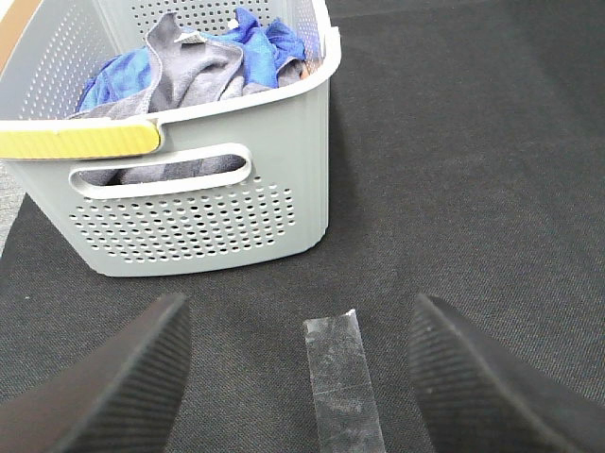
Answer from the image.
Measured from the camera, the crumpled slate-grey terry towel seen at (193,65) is 46.3 cm away.
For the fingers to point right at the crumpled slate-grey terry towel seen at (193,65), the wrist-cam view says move up.
